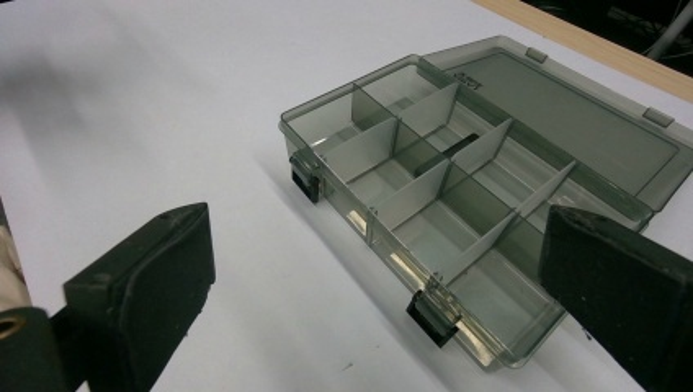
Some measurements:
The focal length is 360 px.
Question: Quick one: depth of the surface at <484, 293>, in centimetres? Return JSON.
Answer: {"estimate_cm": 21.0}

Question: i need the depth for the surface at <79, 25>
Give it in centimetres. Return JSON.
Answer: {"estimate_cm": 38.1}

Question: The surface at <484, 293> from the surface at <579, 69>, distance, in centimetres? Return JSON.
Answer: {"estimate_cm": 27.3}

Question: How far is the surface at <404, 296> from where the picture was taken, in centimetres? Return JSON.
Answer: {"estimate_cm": 20.9}

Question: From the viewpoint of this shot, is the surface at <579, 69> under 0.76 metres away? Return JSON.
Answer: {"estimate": true}

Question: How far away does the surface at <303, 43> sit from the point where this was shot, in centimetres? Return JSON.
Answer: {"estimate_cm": 36.9}

